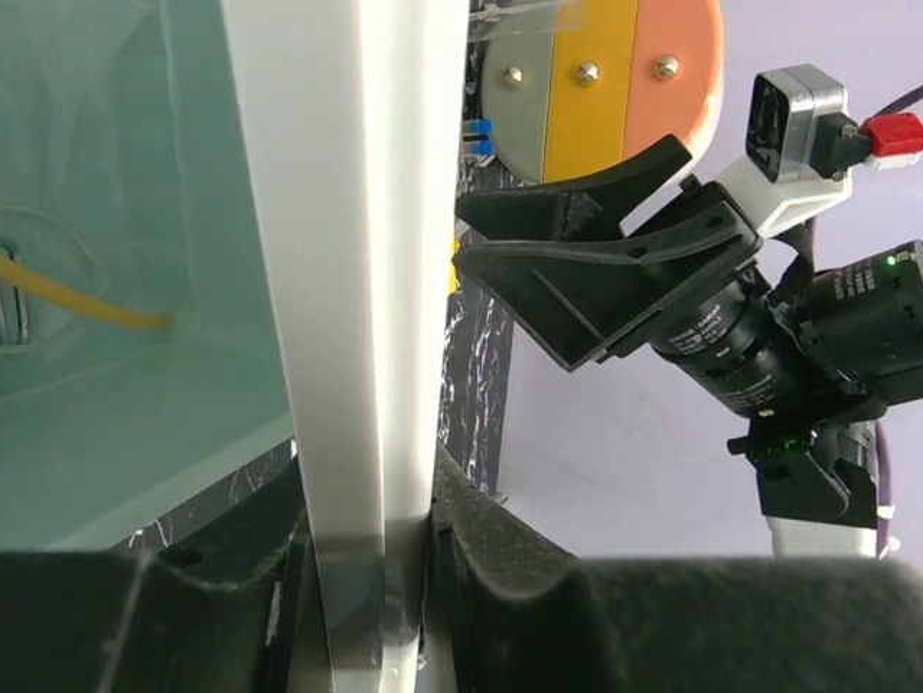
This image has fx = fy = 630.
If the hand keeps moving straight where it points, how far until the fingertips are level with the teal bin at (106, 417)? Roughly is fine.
Around 6 centimetres forward.

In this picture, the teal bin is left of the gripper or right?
The teal bin? left.

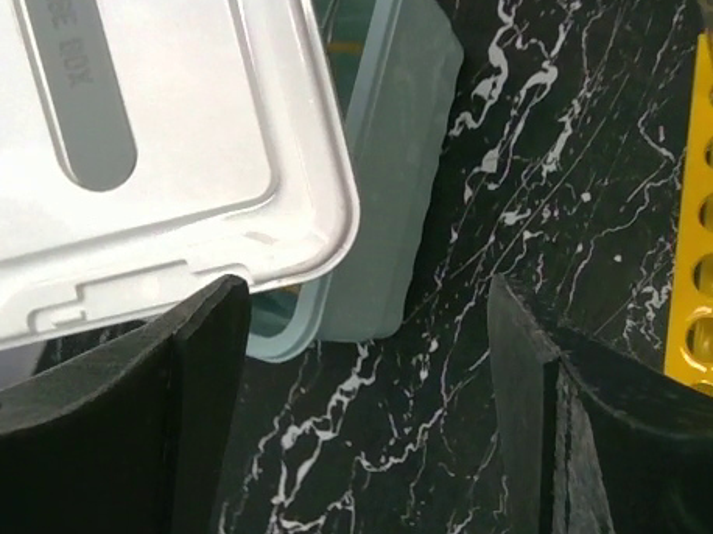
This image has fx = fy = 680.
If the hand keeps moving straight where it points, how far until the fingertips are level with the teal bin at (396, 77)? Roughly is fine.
Around 27 centimetres forward.

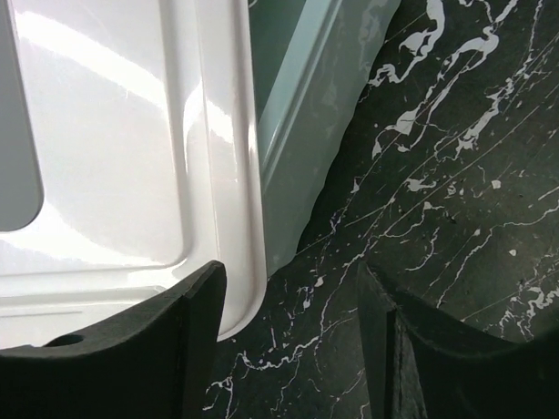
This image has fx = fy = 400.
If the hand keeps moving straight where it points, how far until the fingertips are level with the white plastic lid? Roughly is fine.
Around 4 centimetres forward.

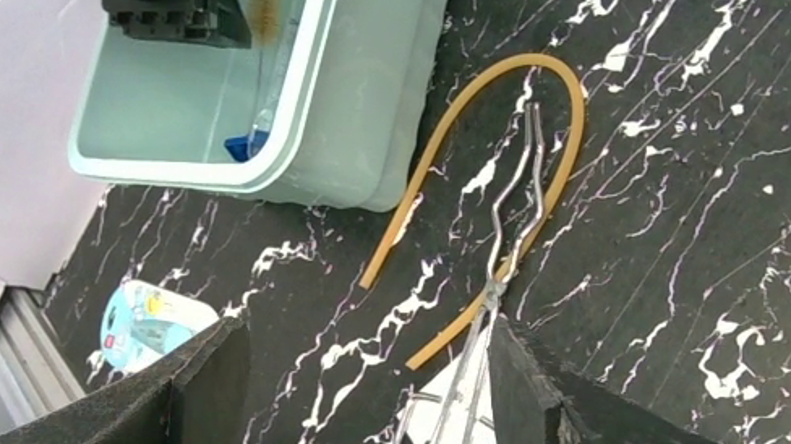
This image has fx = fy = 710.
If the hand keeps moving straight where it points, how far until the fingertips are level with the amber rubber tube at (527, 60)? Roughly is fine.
Around 30 centimetres forward.

